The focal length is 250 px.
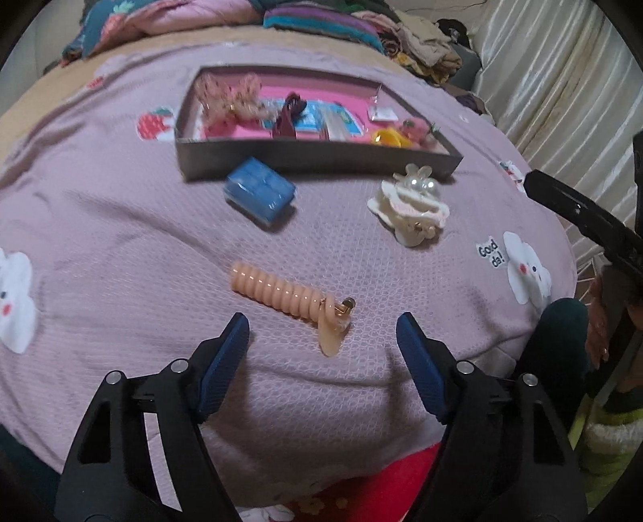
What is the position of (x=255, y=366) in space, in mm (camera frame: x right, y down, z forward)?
(-34, 58, 118)

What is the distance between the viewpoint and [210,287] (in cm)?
13.5

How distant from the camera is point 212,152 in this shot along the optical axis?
0.514 ft

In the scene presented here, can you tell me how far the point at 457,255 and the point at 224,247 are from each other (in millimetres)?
199

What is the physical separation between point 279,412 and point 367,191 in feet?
0.608

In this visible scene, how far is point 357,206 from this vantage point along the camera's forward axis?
20.0 cm

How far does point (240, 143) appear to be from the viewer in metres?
0.159

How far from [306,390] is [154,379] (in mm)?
81

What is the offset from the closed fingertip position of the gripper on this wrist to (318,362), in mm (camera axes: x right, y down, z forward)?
(-1, 24, -3)

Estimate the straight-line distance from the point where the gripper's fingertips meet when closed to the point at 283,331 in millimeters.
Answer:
22

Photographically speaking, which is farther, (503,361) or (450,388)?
(503,361)

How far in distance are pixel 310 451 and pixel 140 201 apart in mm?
201

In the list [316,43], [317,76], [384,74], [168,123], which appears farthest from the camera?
[316,43]

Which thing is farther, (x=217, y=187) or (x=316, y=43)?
(x=316, y=43)

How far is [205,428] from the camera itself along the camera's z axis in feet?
0.309

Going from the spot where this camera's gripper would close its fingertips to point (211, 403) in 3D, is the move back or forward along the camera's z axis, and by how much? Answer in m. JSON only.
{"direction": "back", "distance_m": 0.065}

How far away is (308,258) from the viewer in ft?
0.539

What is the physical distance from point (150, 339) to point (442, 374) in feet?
0.459

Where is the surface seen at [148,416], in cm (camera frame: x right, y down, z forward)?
(-9.2, 8.6, 8.7)

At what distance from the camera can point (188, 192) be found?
0.535 ft

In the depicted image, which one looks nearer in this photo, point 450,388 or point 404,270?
point 450,388

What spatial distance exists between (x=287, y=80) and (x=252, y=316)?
34.8 cm

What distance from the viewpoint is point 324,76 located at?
31.9cm

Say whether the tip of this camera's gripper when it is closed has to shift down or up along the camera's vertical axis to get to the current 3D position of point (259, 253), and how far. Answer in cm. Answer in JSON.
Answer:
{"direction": "up", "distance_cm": 3.7}

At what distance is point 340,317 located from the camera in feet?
0.436

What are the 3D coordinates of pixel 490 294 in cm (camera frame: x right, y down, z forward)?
(16.5, 3.7, 19.7)

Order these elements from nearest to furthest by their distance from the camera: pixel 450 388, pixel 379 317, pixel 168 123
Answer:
pixel 450 388 < pixel 379 317 < pixel 168 123
